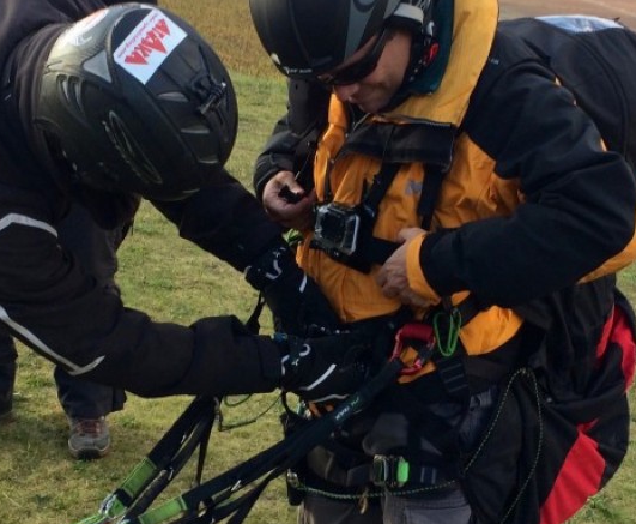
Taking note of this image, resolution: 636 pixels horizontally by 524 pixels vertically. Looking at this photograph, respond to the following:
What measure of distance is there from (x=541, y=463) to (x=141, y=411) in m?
3.47

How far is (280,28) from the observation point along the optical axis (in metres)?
2.75

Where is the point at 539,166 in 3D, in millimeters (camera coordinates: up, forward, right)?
(222, 2656, 513)

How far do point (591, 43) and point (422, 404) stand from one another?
1.06 meters

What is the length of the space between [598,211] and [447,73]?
1.59 feet

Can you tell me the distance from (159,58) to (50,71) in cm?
25

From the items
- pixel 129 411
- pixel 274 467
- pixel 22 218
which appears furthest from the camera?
pixel 129 411

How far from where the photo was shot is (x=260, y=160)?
3477 millimetres

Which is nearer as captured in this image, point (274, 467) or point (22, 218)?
point (22, 218)

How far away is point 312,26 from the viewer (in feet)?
8.85

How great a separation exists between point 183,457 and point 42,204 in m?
1.00

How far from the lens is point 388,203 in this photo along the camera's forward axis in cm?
290

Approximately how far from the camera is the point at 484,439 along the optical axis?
302 centimetres

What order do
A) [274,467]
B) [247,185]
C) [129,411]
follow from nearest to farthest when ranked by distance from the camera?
[274,467]
[129,411]
[247,185]

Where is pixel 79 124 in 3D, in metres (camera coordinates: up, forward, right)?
(0.31, 2.49, -0.54)

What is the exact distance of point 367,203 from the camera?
293 cm

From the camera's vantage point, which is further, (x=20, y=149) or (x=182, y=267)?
(x=182, y=267)

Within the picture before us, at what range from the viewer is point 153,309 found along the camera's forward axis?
7.62 metres

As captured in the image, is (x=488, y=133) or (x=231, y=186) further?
(x=231, y=186)

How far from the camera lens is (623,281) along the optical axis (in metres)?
9.89

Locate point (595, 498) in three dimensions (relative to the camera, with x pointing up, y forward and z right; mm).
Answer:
(-1231, 5931, 1442)

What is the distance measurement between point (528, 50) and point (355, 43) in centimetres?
47

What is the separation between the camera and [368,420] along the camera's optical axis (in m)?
3.08
